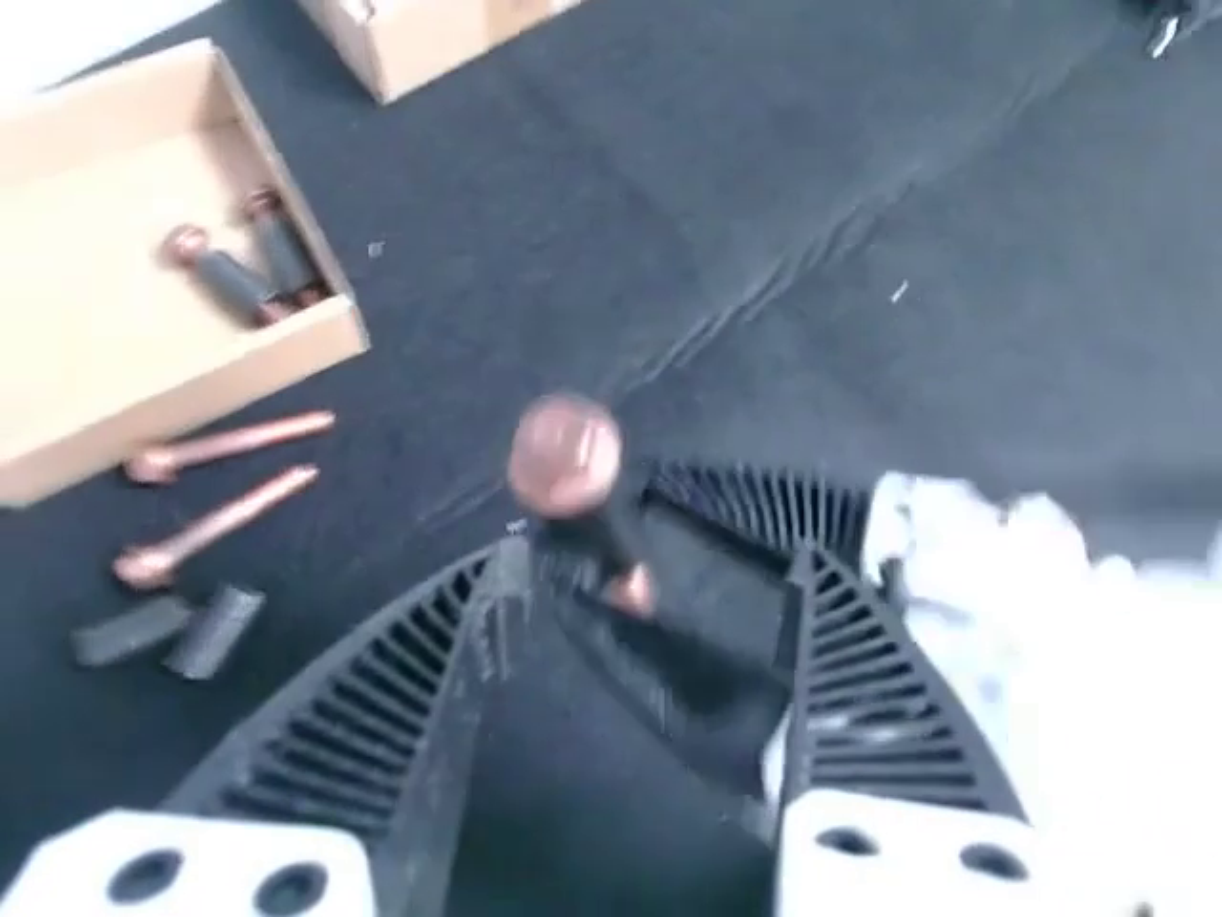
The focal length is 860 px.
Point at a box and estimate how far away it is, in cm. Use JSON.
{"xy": [115, 363], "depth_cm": 37.1}
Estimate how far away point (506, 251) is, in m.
0.40
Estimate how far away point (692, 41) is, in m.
0.45
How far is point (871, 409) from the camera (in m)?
0.38
